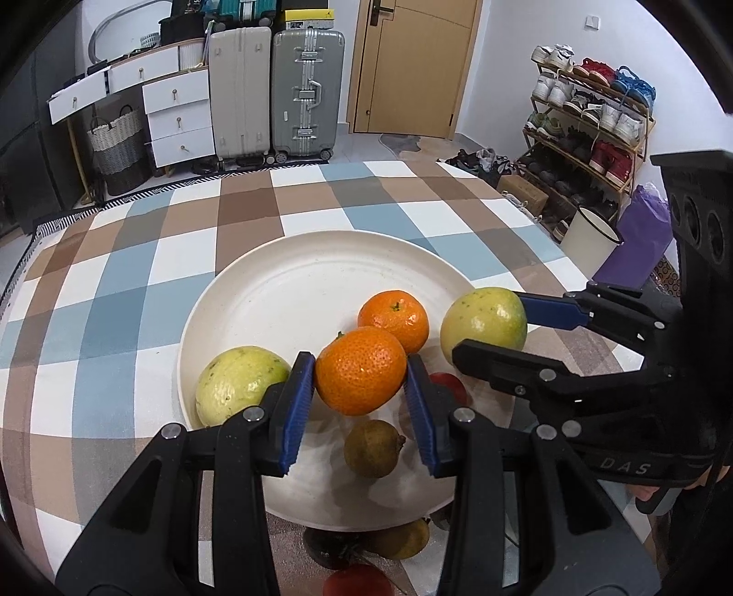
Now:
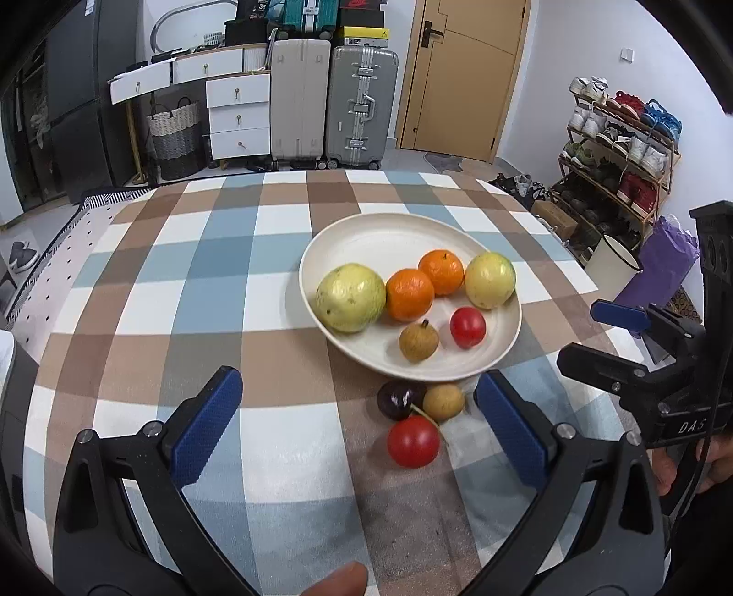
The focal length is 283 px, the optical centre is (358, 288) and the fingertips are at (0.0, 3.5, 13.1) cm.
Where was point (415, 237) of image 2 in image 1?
[355, 261]
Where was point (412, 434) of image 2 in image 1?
out of view
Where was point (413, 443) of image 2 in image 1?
out of view
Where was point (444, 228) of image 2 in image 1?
[395, 243]
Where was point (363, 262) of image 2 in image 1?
[270, 325]
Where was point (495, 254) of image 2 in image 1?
[491, 291]
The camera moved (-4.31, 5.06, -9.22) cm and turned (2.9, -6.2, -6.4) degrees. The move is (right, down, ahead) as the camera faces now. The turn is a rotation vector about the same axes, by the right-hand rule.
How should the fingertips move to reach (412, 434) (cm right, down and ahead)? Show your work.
Match in image 1: out of view, so can't triangulate
Depth by eye ≈ 14.9 cm
Right of the camera ≈ 3.1 cm
Down from the camera ≈ 8.7 cm
Offset = (right, down, depth) − fingertips = (3.1, 8.7, 14.9) − (0.0, 3.5, 13.1) = (3.1, 5.2, 1.8) cm
Would the fingertips close on that exact spot? no
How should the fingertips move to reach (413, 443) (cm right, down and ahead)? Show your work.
Match in image 1: out of view, so can't triangulate
Depth by eye ≈ 14.5 cm
Right of the camera ≈ 3.2 cm
Down from the camera ≈ 9.1 cm
Offset = (right, down, depth) − fingertips = (3.2, 9.1, 14.5) − (0.0, 3.5, 13.1) = (3.2, 5.6, 1.4) cm
Would the fingertips close on that exact spot? no
